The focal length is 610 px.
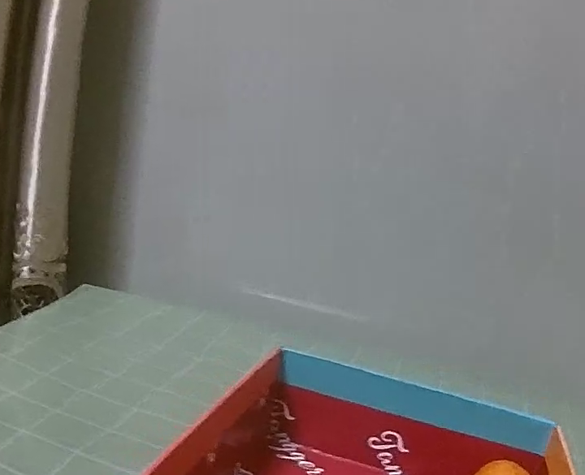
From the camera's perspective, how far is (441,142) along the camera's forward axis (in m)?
0.530

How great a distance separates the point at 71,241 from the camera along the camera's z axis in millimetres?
652

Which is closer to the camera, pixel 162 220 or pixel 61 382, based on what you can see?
pixel 61 382

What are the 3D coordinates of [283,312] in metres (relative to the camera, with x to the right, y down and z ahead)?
(-0.008, 0.073, 0.588)

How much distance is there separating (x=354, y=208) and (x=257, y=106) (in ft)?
0.443

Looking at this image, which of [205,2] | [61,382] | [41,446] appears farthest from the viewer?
[205,2]

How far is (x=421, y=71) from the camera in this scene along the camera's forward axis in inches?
20.85

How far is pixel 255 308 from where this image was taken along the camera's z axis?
0.597 metres

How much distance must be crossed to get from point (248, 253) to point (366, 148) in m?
0.154

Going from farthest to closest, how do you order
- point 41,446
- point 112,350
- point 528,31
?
point 528,31 → point 112,350 → point 41,446

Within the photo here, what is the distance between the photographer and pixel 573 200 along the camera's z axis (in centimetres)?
50.0

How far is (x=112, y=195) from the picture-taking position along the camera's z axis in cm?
63.2

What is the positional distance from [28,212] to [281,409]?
13.86 inches

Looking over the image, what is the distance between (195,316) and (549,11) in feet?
1.422

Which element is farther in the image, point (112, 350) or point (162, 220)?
point (162, 220)

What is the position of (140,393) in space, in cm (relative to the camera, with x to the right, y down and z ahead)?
(-9.9, 10.1, 37.8)

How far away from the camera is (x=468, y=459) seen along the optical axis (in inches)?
12.21

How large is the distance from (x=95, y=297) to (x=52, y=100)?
0.198 meters

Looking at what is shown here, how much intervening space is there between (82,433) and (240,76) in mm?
382

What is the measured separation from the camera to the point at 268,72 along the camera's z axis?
0.571 metres

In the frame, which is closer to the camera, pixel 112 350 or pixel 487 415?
pixel 487 415

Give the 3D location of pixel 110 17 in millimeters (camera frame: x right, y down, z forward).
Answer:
(-190, -247, 612)

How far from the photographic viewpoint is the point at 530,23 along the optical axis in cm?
49.6
